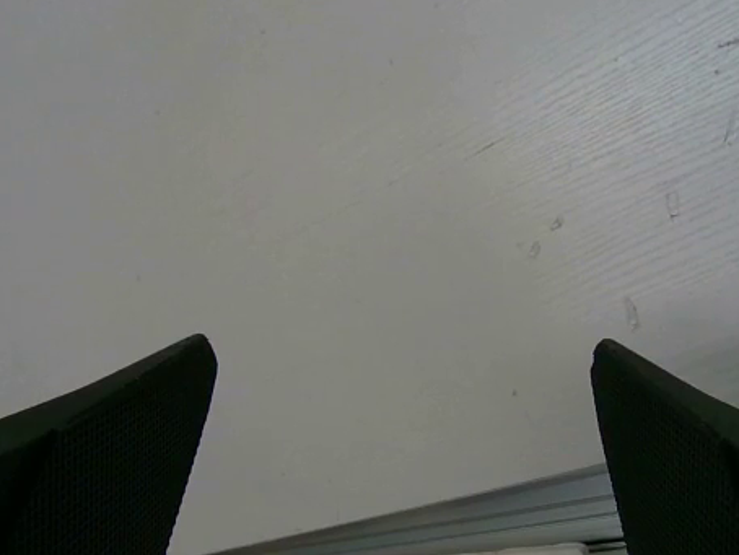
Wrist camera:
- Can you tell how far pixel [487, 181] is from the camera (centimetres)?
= 30.1
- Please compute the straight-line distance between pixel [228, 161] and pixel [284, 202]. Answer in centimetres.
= 5.8
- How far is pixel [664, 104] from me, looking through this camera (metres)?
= 0.249
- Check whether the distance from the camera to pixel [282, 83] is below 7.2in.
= No
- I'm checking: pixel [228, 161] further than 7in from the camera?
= Yes
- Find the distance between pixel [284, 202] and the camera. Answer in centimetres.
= 38.7
